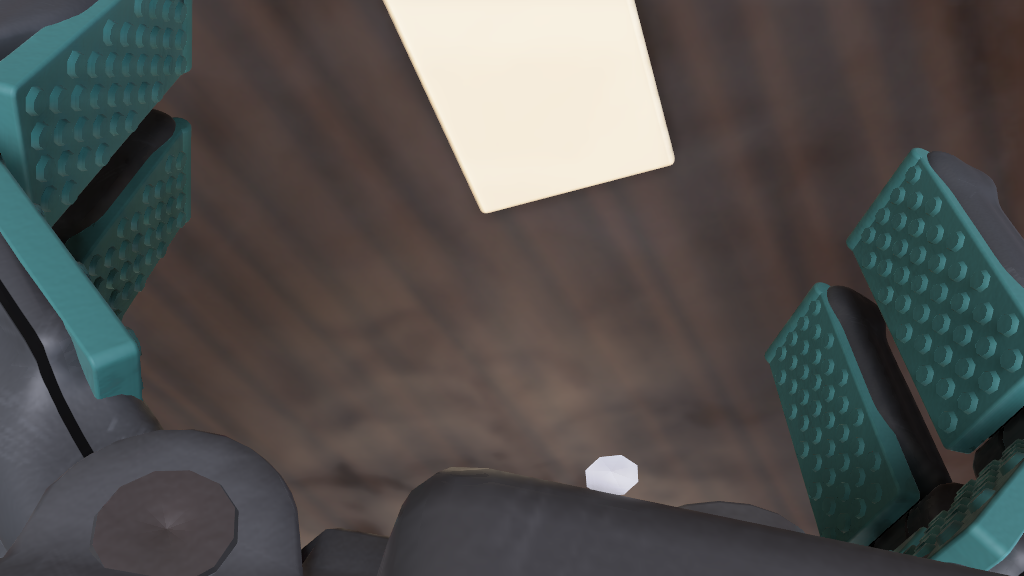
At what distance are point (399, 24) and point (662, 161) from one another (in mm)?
63

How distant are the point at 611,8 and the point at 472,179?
0.160 feet

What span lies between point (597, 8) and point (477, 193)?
5.0 cm

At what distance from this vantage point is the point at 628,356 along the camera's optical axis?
21.9cm

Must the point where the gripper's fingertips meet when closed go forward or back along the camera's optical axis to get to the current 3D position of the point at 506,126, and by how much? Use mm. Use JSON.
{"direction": "forward", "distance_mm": 35}

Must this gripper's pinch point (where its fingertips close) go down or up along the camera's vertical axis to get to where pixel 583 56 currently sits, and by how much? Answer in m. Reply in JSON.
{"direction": "up", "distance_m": 0.028}

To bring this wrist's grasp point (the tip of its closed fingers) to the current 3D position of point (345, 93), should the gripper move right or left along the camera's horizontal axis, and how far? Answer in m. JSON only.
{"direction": "left", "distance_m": 0.039}

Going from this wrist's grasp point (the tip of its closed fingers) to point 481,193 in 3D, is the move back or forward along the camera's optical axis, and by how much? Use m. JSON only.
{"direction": "forward", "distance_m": 0.046}

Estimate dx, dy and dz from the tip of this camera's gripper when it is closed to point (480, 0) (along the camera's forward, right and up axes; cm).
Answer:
(1.7, -0.9, 3.7)

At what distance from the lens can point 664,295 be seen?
0.20 m

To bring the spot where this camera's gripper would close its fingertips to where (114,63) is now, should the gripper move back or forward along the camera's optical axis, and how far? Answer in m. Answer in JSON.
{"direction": "back", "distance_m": 0.040}

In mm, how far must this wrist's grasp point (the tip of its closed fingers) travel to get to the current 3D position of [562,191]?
46

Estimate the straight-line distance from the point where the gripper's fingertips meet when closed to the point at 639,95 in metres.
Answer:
0.04

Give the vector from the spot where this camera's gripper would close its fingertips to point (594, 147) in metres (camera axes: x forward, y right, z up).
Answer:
(0.037, 0.015, 0.012)

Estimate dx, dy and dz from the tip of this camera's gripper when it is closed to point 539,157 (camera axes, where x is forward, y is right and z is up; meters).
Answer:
(0.039, 0.003, 0.011)

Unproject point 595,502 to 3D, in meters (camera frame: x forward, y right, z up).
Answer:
(0.031, 0.003, -0.008)

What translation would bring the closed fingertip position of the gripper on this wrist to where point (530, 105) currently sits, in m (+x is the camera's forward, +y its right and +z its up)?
(0.031, 0.001, 0.020)

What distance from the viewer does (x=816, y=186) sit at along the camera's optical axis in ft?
0.59

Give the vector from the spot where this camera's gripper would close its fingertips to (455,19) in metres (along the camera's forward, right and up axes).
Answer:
(0.019, -0.014, 0.034)

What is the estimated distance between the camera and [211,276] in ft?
0.68
